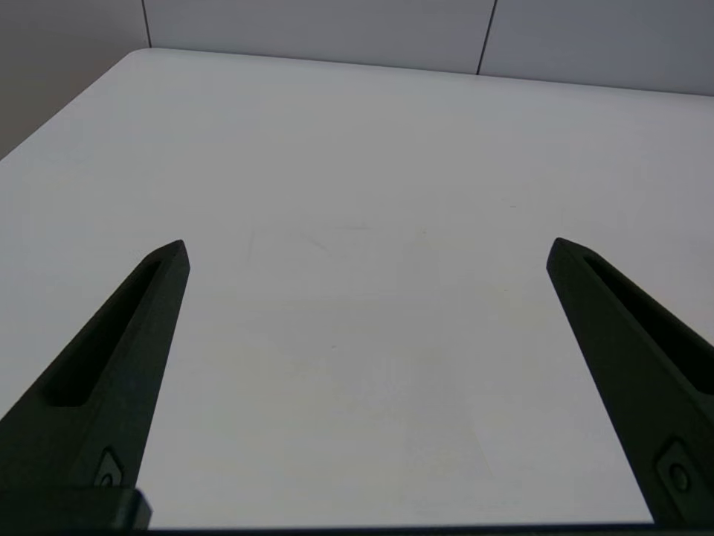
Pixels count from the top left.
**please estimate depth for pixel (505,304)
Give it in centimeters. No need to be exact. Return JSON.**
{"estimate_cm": 30}

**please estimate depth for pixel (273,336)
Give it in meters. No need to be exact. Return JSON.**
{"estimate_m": 0.26}

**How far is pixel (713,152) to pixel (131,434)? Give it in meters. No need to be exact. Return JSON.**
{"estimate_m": 0.62}

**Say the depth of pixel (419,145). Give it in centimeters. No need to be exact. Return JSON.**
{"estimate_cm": 47}

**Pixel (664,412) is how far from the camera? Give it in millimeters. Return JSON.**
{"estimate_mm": 78}

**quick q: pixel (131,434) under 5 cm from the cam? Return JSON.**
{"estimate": false}

